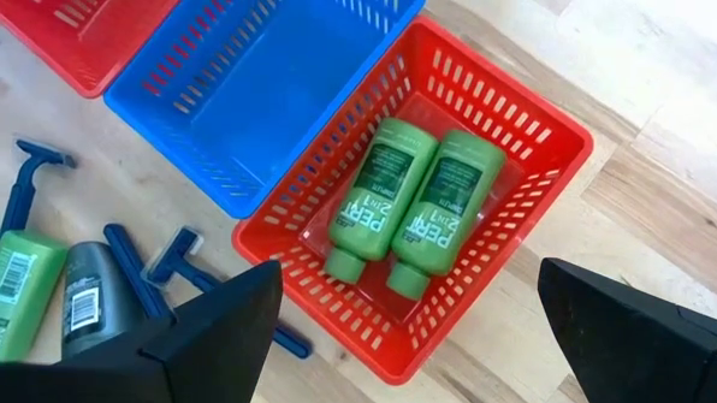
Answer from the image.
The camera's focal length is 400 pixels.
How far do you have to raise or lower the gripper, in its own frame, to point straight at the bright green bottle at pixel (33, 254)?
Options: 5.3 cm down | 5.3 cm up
5.3 cm down

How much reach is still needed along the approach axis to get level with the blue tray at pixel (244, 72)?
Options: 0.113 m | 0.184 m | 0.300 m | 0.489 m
0.184 m

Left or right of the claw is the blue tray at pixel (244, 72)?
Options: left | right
left

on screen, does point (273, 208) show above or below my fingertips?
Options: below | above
above

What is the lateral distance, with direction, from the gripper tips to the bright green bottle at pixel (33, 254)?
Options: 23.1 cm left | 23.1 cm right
23.1 cm left

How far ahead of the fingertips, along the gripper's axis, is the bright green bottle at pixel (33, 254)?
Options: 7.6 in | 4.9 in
4.9 in

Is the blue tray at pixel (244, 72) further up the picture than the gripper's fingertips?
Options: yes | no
yes

